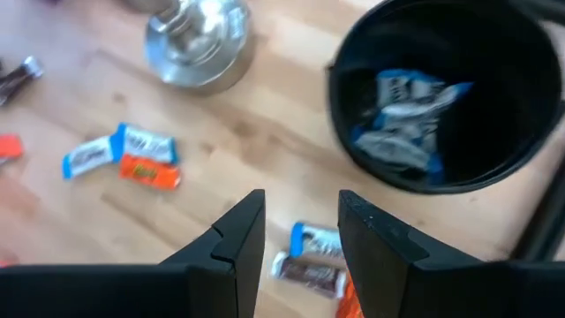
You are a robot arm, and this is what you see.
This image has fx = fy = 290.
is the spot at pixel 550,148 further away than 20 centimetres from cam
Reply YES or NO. YES
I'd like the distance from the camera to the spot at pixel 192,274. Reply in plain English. Looks like 3.9 centimetres.
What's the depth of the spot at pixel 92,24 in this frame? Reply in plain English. Estimated at 39.5 centimetres.
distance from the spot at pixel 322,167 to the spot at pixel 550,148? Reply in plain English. Roughly 22.1 centimetres in a straight line.
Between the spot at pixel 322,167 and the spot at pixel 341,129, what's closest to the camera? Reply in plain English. The spot at pixel 341,129 is in front.
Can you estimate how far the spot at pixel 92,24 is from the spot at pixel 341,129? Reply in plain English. My estimate is 39.3 centimetres.
